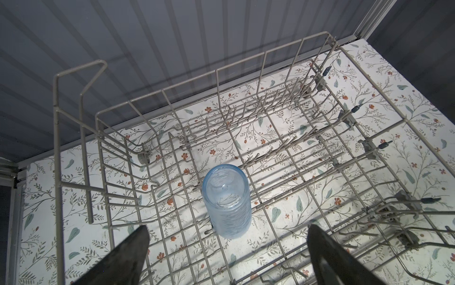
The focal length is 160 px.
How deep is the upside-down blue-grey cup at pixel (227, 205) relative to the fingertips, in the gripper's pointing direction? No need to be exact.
9 centimetres forward.
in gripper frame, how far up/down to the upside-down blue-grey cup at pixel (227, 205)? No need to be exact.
7 centimetres down.
